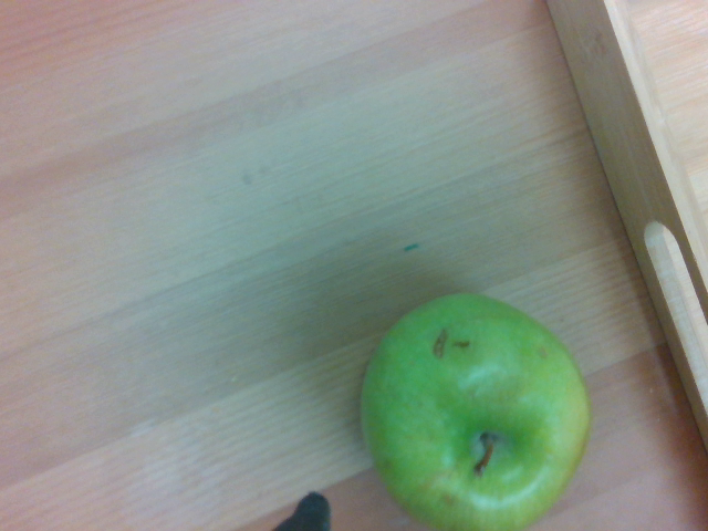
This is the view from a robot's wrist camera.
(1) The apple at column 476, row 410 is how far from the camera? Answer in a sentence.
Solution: The range from the camera to the apple at column 476, row 410 is 0.174m.
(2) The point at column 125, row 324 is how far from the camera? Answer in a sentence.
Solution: The range from the camera to the point at column 125, row 324 is 0.217m.
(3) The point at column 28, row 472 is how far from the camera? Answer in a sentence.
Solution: The range from the camera to the point at column 28, row 472 is 0.211m.
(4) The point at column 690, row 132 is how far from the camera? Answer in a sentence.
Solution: The range from the camera to the point at column 690, row 132 is 0.238m.
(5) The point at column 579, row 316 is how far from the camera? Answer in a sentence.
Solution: The range from the camera to the point at column 579, row 316 is 0.233m.
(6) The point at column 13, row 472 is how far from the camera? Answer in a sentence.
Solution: The range from the camera to the point at column 13, row 472 is 0.210m.
